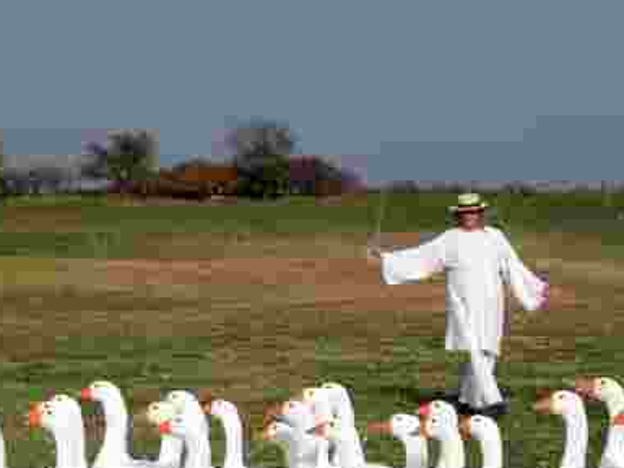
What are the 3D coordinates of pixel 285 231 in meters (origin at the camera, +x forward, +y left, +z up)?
(67.32, 1.40, 0.11)

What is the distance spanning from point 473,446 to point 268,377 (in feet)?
18.5

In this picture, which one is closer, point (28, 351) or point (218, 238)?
point (28, 351)

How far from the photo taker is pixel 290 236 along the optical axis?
64.9m

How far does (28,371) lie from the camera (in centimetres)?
1824

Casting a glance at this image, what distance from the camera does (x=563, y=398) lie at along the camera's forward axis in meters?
9.32

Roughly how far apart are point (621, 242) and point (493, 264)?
156 ft

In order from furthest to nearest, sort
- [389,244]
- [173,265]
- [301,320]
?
[389,244] → [173,265] → [301,320]

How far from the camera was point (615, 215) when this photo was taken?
7612 cm

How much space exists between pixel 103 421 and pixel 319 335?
32.2 feet

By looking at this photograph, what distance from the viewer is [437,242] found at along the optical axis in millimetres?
14973

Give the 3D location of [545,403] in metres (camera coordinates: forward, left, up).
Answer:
(9.41, -1.61, -1.19)

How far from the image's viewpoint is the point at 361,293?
36523 millimetres

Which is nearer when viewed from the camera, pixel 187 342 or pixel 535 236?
pixel 187 342

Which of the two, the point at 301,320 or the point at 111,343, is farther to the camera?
the point at 301,320

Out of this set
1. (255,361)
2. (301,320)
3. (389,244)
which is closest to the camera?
(255,361)

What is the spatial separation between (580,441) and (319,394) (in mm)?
1784

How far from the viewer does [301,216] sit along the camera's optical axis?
244 ft

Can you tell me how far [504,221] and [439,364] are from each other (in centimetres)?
5307

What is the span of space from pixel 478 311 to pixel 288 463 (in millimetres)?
4068

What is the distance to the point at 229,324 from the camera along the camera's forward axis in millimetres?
26245

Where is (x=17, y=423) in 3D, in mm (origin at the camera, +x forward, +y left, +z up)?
(13852, 3149, -2029)

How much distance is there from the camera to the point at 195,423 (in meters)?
8.51
